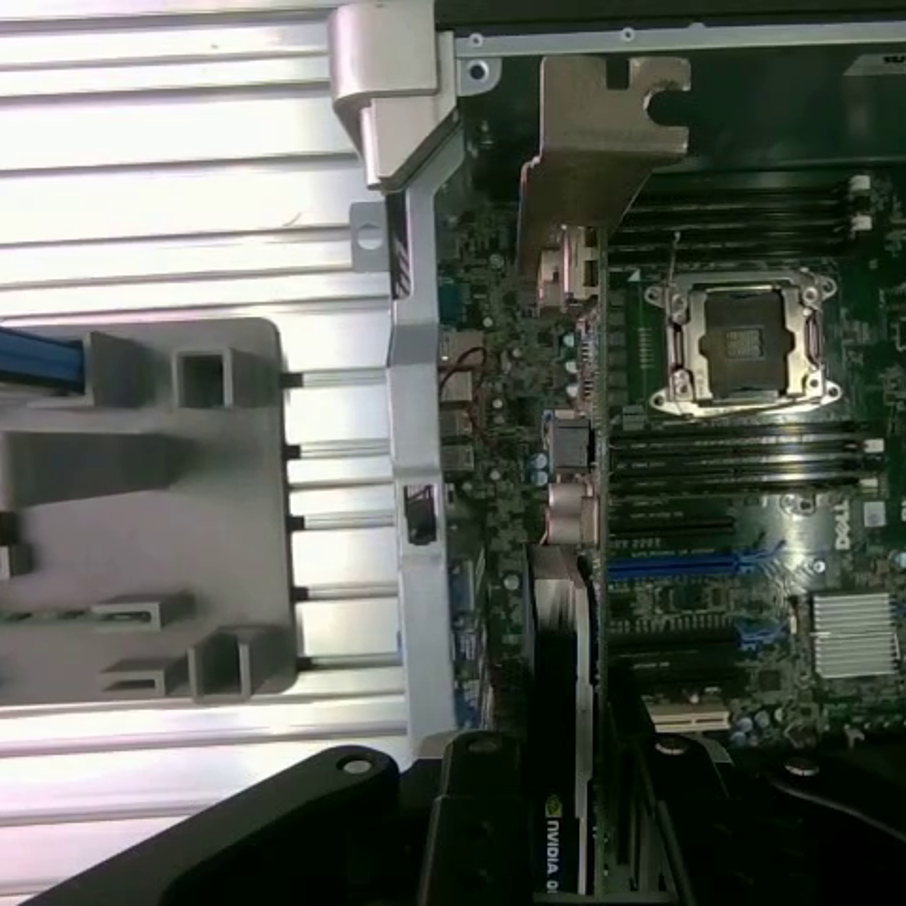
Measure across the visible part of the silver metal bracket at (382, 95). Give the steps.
True size ≈ 4.1 cm
Edges: (334, 98), (456, 91)
Size in the image = sqrt((456 - 334)^2 + (98 - 91)^2) = 122 px
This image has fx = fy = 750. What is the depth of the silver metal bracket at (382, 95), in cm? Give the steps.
Depth = focal length * true size / size in the image = 750 * 4.1 / 122 = 25.2 cm
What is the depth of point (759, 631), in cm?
39.9
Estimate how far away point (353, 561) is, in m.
0.417
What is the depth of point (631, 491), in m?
0.396
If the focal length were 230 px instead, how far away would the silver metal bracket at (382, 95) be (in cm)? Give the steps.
Depth = focal length * true size / size in the image = 230 * 4.1 / 122 = 7.7 cm
